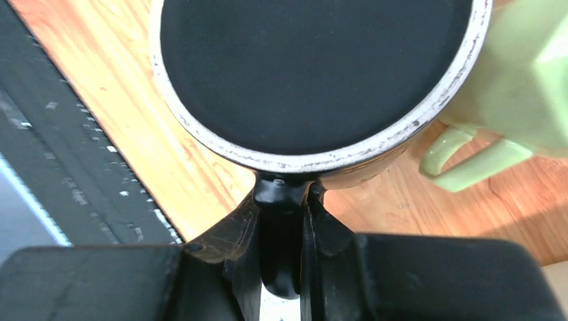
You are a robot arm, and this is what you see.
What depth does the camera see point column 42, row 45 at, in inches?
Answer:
10.1
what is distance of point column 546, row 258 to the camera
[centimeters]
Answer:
21.1
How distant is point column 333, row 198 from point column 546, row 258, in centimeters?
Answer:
16.1
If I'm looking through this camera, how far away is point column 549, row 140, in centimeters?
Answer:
10.7
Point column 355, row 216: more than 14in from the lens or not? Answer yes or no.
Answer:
No.
